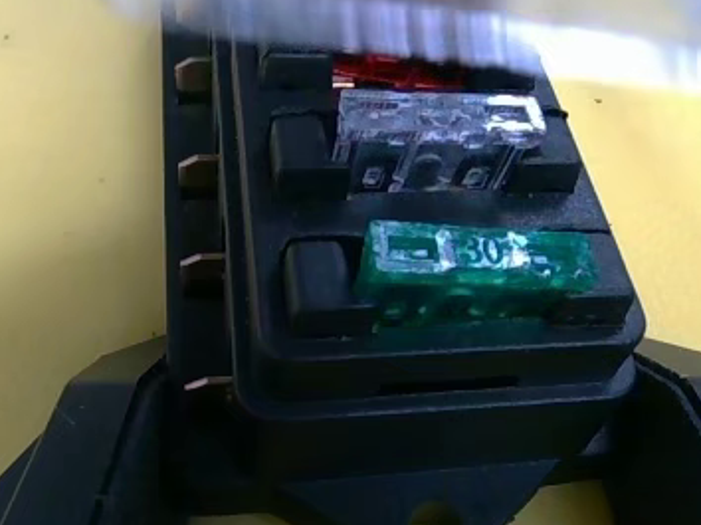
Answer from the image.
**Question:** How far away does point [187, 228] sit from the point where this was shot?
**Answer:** 9 cm

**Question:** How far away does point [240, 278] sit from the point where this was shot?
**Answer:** 8 cm

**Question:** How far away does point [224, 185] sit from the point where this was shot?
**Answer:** 8 cm

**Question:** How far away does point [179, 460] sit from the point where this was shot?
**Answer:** 8 cm

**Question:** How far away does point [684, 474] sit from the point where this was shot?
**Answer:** 7 cm

